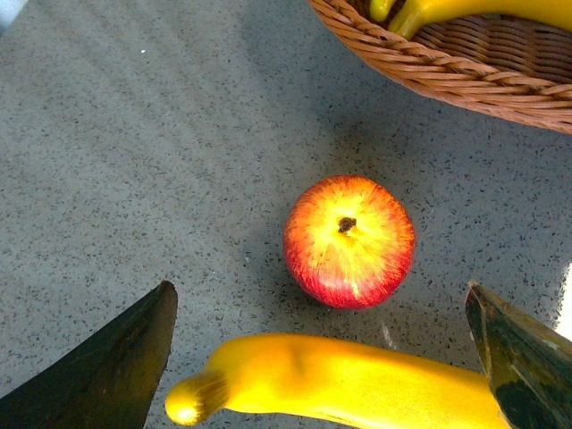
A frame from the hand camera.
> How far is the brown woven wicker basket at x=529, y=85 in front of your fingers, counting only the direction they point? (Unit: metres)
0.108
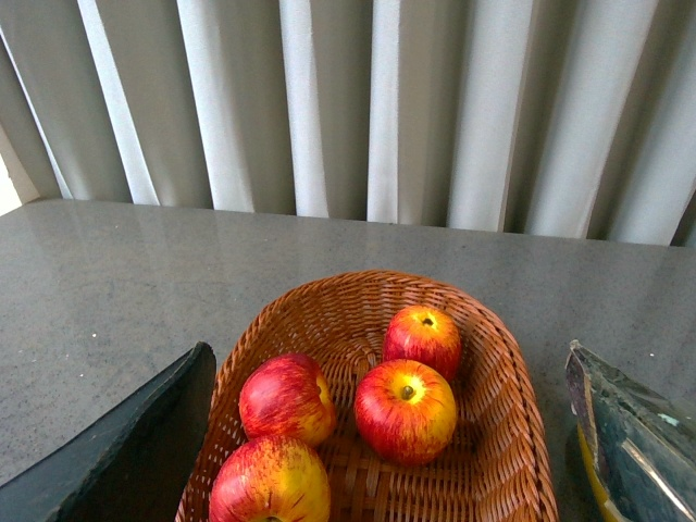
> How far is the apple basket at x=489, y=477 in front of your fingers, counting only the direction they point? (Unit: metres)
0.111
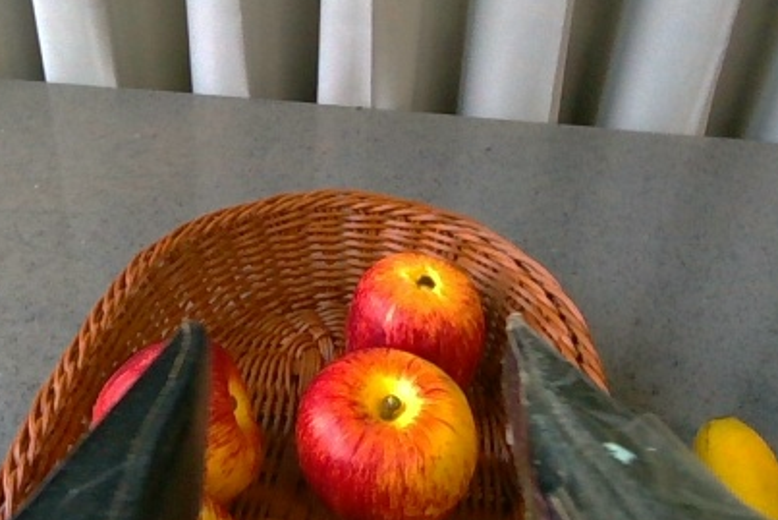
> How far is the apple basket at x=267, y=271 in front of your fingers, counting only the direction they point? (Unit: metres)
0.292
